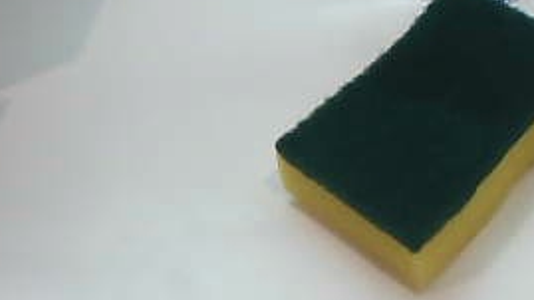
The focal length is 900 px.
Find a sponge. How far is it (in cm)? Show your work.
Location: (407, 159)
Edge pixels: (336, 231), (533, 18)
Size in the image = sqrt((533 - 336)**2 + (231 - 18)**2) = 290 px
Real size ~ 10.6 cm
Depth = focal length * real size / size in the image = 900 * 10.6 / 290 = 32.9 cm
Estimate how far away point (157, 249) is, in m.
0.341
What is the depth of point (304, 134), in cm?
32.3
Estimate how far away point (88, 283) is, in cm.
33.9
